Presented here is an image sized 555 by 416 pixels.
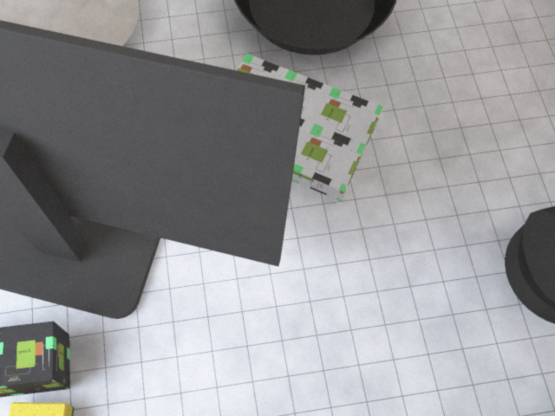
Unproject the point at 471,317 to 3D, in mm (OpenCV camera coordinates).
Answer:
(230, 131, 769)

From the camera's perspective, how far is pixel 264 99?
39.9 cm

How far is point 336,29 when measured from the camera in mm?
929

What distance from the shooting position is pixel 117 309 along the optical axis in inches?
29.26

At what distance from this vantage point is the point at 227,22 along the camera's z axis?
931 mm

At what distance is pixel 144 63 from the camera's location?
15.49 inches

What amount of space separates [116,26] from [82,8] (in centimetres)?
6.6

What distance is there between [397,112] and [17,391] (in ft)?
1.941

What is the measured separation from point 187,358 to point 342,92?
1.308 ft

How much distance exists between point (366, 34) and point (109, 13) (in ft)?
1.227

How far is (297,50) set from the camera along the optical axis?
89.4 cm

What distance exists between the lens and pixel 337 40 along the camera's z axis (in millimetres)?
921

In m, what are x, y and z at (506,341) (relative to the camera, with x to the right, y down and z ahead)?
(0.267, 0.157, 0.759)

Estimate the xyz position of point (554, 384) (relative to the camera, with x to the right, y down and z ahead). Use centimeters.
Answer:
(31.6, 20.1, 74.2)

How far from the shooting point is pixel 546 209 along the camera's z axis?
2.292 ft

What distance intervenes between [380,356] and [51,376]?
36.6 cm

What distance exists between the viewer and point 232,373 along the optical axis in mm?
730
